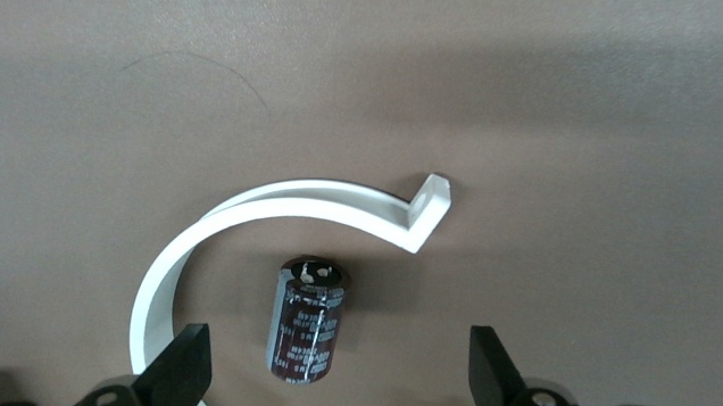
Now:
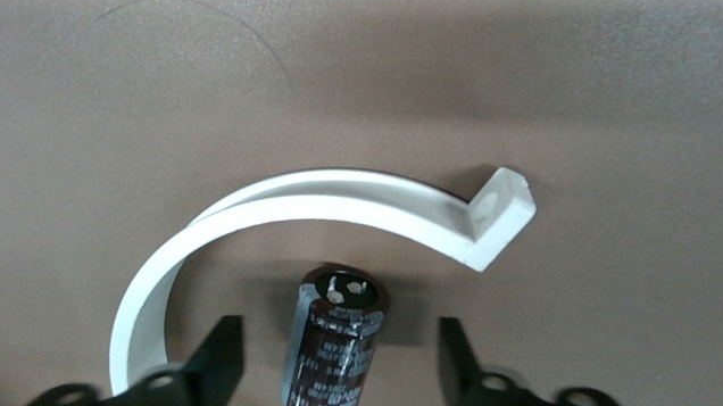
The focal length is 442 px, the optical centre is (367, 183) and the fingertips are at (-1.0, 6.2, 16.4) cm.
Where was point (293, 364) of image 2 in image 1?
[275, 333]
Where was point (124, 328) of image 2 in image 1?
[140, 314]
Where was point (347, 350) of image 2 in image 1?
[317, 319]
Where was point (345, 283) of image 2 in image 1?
[315, 269]
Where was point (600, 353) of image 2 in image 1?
[522, 321]
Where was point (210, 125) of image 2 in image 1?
[208, 148]
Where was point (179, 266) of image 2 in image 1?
[184, 260]
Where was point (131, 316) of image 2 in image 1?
[146, 304]
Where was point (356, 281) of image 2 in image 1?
[323, 267]
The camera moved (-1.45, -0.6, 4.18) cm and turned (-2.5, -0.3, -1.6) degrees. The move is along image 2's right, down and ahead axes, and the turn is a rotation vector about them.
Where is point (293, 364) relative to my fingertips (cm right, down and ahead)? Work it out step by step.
Match in image 1: (275, 333)
Lens distortion: small
With the camera's turn undone = (275, 333) rotated by (2.5, 0.3, 1.6) degrees = (275, 309)
Parallax in y = 309 - 364 = -55 px
Pixels from centre = 309 - 183 = 126 px
Depth = (focal length * move down - pixels from centre * move ahead) / parallax = (442 * (-0.6) - 126 * 4.18) / (-55) = (-265.2 - 526.68) / (-55) = -791.88 / (-55) = 14.4 cm
Right of the camera = (x - centre x) * depth / focal length = (293 - 367) * 14.4 / 442 = -2.4 cm
Down from the camera = (y - centre y) * depth / focal length = (364 - 183) * 14.4 / 442 = 5.9 cm
From the fingertips = (right, down, depth) - fingertips = (-2.4, 5.9, 14.4) - (-1.0, 6.2, 16.4) = (-1.4, -0.3, -2.0) cm
Would closing now pinch that exact spot? yes
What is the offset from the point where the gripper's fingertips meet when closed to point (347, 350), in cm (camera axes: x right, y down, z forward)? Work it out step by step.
Match in image 1: (317, 319)
Lens distortion: small
With the camera's turn undone = (317, 319) rotated by (2.5, 0.3, 1.6) degrees = (316, 297)
Parallax in y = 297 - 350 = -53 px
Pixels from centre = 297 - 183 = 114 px
Depth = (focal length * move down - pixels from centre * move ahead) / parallax = (442 * (-0.6) - 114 * 4.18) / (-53) = (-265.2 - 476.52) / (-53) = -741.72 / (-53) = 14.0 cm
Right of the camera = (x - centre x) * depth / focal length = (347 - 367) * 14.0 / 442 = -0.6 cm
Down from the camera = (y - centre y) * depth / focal length = (350 - 183) * 14.0 / 442 = 5.3 cm
From the fingertips = (right, down, depth) - fingertips = (-0.6, 5.3, 14.0) - (-1.0, 6.2, 16.4) = (0.4, -0.9, -2.4) cm
Would closing now pinch that exact spot? maybe
